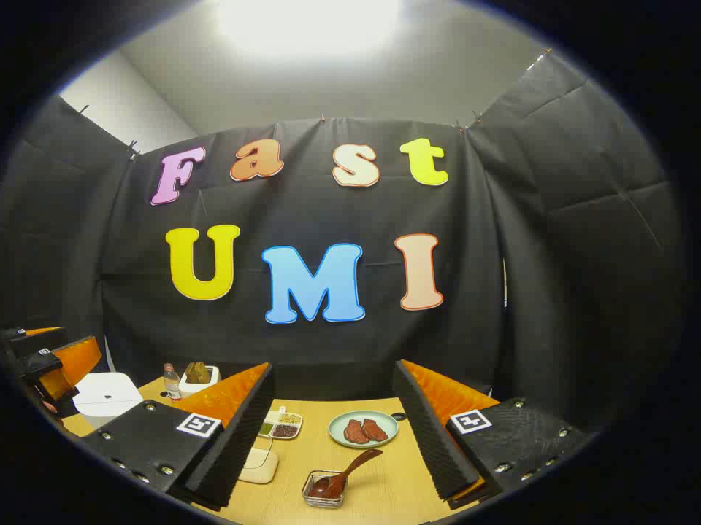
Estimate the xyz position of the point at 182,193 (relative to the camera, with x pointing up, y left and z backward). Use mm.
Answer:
(341, 704, -764)

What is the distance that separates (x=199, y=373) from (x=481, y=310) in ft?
3.26

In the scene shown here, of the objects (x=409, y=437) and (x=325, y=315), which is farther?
(x=325, y=315)

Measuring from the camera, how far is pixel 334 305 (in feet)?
2.56

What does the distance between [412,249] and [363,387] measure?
1.983ft

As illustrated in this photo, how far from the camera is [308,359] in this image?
750 millimetres

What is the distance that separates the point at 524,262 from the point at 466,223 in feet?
0.94

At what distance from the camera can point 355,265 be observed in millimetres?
794

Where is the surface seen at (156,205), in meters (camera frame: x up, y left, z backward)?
(0.290, 0.832, -0.730)

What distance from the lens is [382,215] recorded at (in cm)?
81.9

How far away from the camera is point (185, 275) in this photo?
2.406 ft

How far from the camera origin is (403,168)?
0.85m

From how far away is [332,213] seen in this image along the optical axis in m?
0.81

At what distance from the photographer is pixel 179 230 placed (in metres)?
0.74

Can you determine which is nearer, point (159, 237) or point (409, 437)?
point (409, 437)

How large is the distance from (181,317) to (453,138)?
149.5 cm
